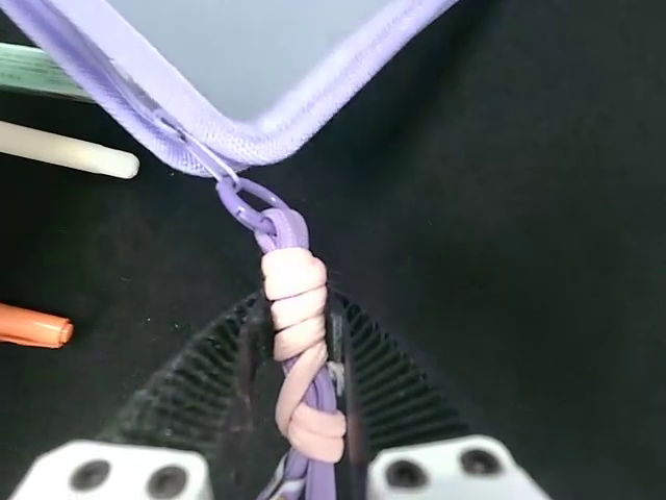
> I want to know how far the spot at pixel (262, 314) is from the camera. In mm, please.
118
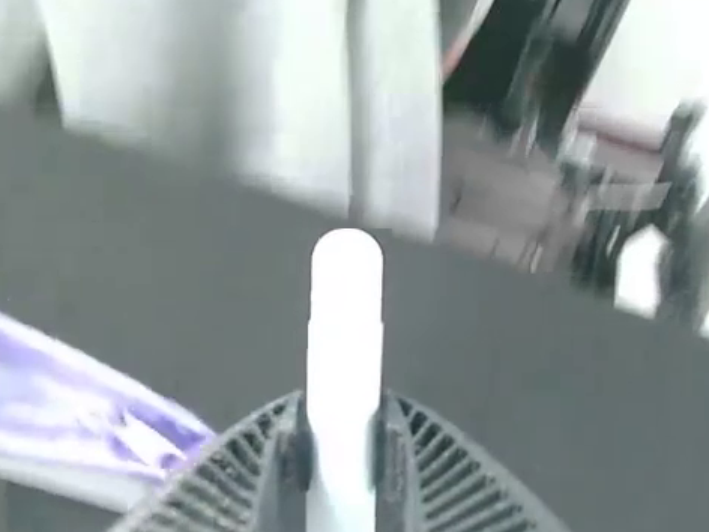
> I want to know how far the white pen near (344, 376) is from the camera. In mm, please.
118
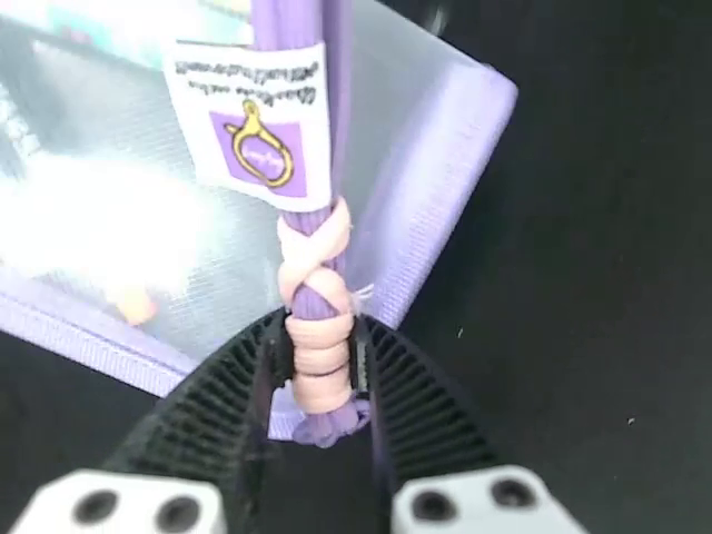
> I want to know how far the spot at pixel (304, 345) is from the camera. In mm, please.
126
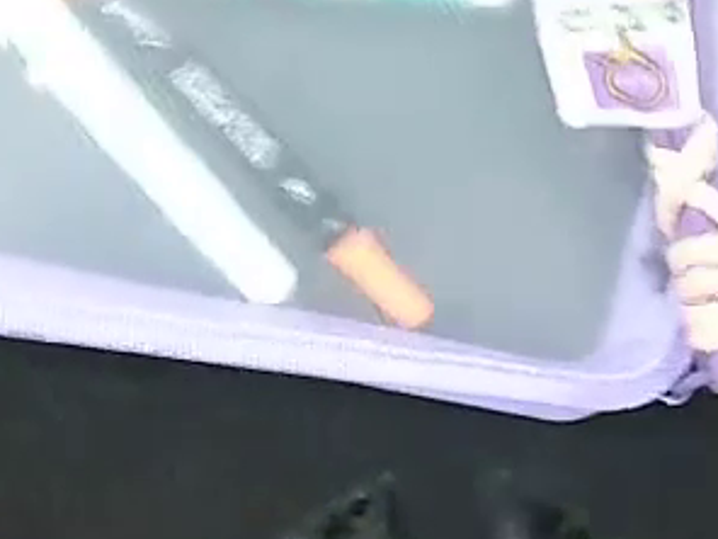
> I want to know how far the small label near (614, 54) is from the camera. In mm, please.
227
